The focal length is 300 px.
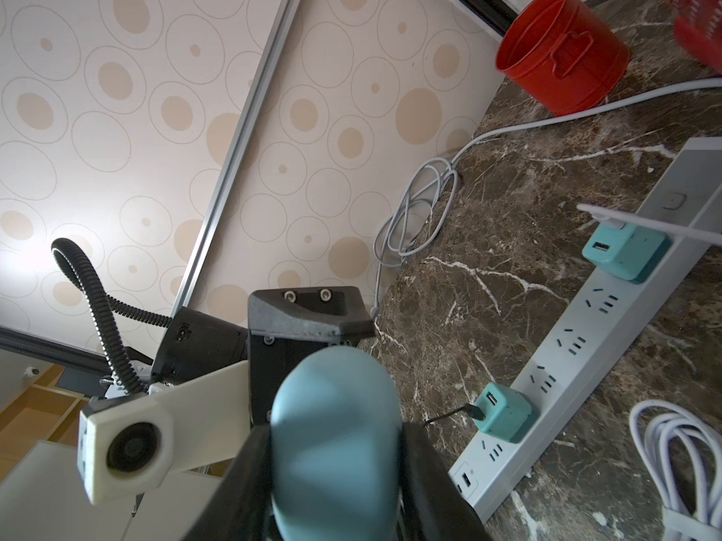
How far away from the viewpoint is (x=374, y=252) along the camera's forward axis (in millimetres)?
759

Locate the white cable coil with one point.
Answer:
[673,464]

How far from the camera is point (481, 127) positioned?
622 millimetres

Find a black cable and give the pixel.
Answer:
[472, 411]

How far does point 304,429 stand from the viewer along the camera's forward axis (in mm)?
86

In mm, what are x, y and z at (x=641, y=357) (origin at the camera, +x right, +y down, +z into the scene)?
(234, 68, 275)

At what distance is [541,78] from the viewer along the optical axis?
1.280ft

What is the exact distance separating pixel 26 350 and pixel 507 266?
1032 millimetres

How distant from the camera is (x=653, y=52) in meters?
0.366

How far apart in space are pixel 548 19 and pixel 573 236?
262 mm

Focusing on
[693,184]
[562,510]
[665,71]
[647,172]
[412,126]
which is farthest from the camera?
[412,126]

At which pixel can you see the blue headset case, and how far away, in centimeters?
(335,412), 8.5 centimeters

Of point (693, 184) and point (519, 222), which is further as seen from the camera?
point (519, 222)

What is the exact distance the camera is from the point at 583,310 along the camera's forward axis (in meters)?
0.296

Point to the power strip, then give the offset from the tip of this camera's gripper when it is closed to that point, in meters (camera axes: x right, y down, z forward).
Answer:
(585,336), offset (0.205, 0.005, 0.192)

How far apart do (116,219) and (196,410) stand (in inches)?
25.87

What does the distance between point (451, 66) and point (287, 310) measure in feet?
2.277

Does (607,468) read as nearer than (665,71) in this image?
Yes

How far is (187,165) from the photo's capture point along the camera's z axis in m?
0.604

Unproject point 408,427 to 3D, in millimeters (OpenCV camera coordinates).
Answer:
(14, 43, 91)

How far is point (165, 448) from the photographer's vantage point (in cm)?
14.0
